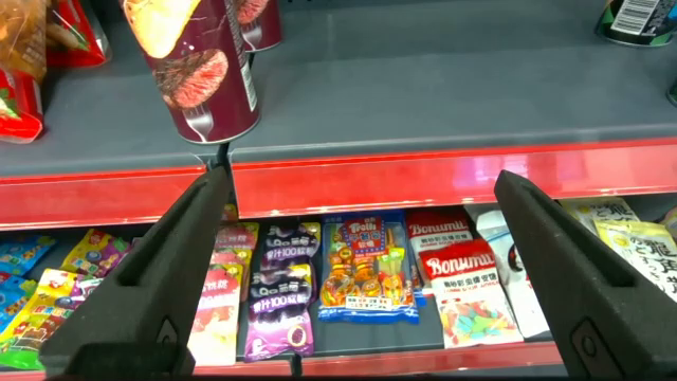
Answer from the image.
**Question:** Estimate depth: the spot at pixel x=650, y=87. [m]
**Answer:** 0.286 meters.

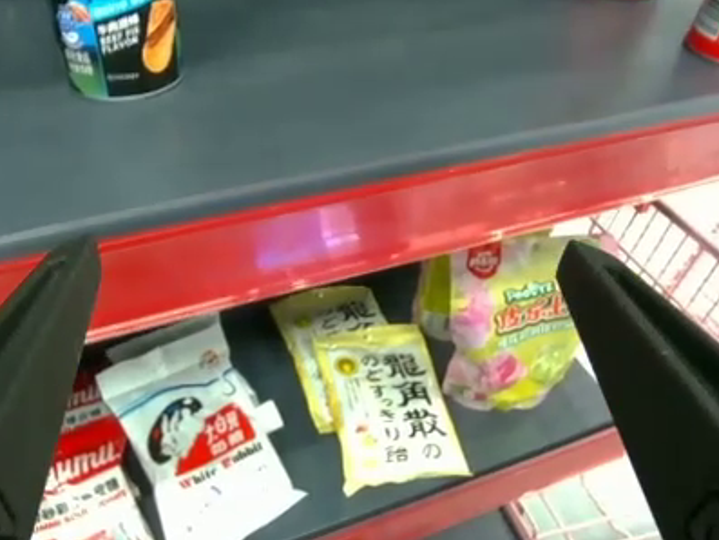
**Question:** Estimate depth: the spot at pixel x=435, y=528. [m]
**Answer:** 0.634 meters.

